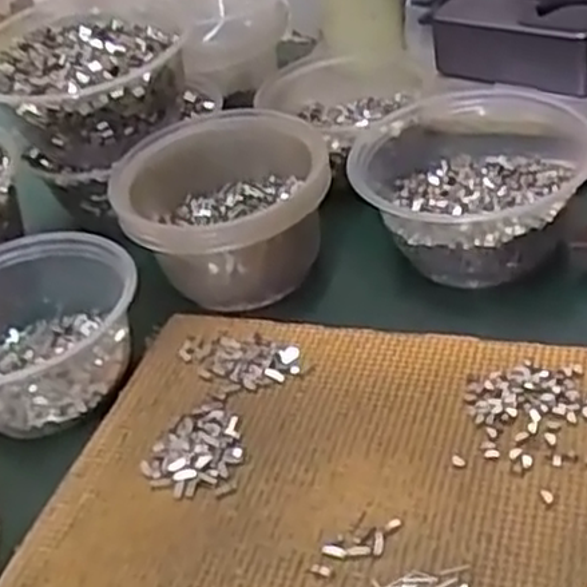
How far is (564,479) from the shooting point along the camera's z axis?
368 mm

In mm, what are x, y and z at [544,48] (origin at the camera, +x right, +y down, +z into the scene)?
(174, -169, 607)

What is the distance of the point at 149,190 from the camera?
21.19 inches

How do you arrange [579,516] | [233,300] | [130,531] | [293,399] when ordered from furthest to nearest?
[233,300]
[293,399]
[130,531]
[579,516]

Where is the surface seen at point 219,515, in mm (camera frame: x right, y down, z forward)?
(-30, 95, 396)

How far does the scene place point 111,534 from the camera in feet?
1.316

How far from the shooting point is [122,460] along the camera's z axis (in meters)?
0.431

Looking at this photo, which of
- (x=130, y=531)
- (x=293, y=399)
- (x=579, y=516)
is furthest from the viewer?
(x=293, y=399)

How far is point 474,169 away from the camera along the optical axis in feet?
1.795

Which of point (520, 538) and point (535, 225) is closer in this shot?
point (520, 538)

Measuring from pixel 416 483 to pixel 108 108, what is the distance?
0.923ft

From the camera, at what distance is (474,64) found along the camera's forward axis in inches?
25.80

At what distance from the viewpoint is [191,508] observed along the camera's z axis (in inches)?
15.82

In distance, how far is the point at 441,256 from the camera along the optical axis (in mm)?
474

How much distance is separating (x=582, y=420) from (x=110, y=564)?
209 millimetres

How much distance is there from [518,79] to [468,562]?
393 mm

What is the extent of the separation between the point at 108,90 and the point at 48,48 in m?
0.077

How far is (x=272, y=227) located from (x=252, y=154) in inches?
3.52

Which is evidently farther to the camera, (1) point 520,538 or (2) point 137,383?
(2) point 137,383

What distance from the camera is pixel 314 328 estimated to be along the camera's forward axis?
0.481 m

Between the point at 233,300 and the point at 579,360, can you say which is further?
the point at 233,300

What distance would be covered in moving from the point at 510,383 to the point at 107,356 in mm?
205

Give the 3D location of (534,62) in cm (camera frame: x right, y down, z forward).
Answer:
(16.9, -16.3, 61.7)
